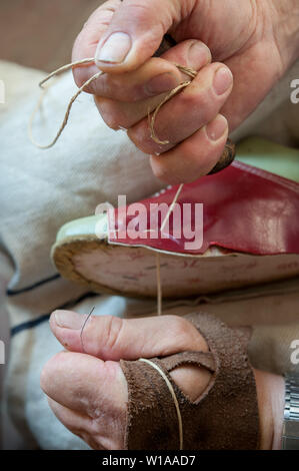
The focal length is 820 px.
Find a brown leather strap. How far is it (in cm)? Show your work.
Position in the image: (209, 410)
Endpoints: (125, 438), (250, 366)
Span in the image = sqrt((250 - 125)^2 + (438 - 366)^2) = 144 px
Actual span: about 7.2 cm
Depth = focal length * actual span / span in the image = 820 * 7.2 / 144 = 41.0 cm
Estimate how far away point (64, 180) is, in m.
0.483
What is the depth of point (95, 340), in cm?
40.8
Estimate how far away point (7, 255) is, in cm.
50.4
